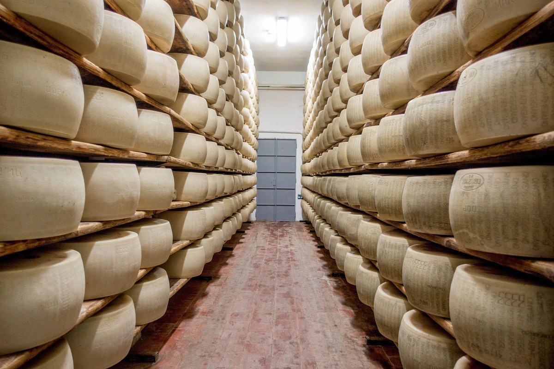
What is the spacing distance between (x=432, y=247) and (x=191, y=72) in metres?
1.94

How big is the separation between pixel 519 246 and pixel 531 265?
0.05 meters

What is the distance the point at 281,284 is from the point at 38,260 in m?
2.31

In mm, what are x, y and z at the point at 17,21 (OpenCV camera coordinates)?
(-655, -410, 857)

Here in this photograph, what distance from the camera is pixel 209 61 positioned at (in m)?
2.84

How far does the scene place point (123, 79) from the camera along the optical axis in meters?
1.49

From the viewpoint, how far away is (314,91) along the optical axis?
17.0 ft

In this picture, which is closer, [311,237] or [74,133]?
[74,133]

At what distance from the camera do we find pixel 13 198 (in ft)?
2.75

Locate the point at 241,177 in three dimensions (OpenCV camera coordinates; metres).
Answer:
(-0.54, -0.10, 5.16)

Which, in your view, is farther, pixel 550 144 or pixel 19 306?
pixel 19 306

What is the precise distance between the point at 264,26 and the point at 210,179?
13.8ft

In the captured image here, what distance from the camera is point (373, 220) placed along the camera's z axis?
2.17 metres

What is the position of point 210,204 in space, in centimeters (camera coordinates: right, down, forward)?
(-61, 18, 312)

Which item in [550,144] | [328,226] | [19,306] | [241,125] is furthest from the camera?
[241,125]

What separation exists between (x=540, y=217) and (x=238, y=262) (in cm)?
335

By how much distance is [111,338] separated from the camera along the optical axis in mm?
1318

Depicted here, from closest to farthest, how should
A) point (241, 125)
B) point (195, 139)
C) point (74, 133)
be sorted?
point (74, 133), point (195, 139), point (241, 125)

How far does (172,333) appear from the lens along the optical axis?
6.75ft

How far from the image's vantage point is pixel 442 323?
1208mm

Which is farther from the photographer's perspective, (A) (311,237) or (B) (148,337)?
(A) (311,237)

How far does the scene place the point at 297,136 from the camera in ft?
26.9

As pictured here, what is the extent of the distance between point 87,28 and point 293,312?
2.10 metres
